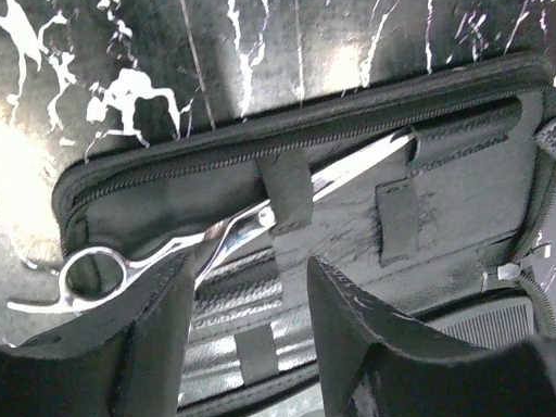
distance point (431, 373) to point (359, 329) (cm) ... 3
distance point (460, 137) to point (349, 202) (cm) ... 5
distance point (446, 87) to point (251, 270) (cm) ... 11
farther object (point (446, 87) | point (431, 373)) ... point (446, 87)
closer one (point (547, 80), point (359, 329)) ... point (359, 329)
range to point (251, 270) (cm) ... 18
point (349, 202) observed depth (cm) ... 18
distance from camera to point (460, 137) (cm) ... 18
